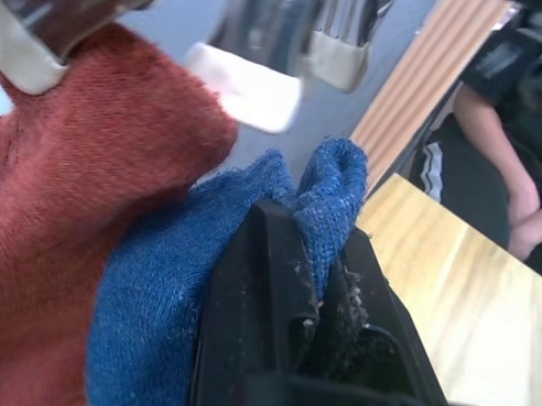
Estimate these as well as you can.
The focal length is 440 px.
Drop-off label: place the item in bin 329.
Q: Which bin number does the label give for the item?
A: Bin 329
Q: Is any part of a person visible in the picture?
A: Yes, part of a person.
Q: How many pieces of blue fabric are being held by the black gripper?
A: The gripper is holding one piece of blue fabric.
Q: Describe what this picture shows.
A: A black gripper pinches blue fabric next to hanging reddish fabric held by clips, with a light wooden surface and part of a person in the background.
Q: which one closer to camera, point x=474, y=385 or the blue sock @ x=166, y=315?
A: blue sock @ x=166, y=315
